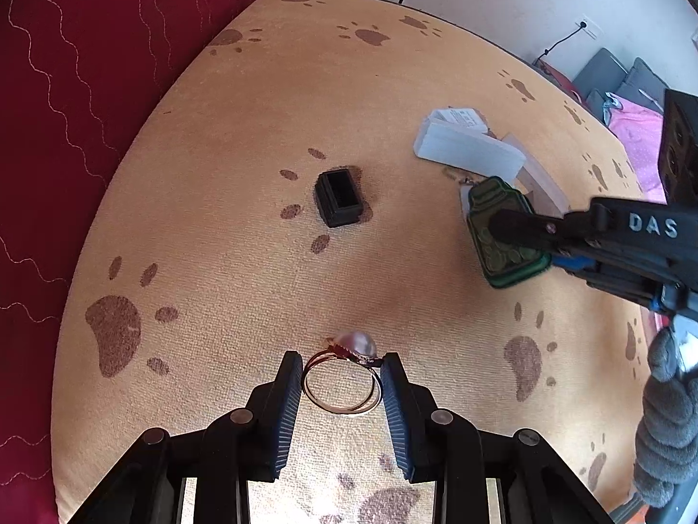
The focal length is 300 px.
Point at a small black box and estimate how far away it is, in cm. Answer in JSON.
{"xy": [338, 198], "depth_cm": 15.4}
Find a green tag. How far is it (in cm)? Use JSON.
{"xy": [497, 260], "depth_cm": 14.7}
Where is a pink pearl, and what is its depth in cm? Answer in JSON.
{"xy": [342, 383], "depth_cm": 14.8}
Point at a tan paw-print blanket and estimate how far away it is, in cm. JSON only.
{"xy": [242, 124], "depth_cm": 18.1}
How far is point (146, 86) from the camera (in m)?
0.157
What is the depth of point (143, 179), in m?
0.156
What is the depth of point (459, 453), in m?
0.062
